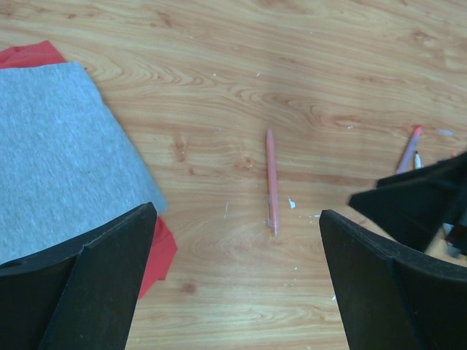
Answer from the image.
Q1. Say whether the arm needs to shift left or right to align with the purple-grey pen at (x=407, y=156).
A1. right

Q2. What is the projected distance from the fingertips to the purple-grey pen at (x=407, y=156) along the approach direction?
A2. ~244 millimeters

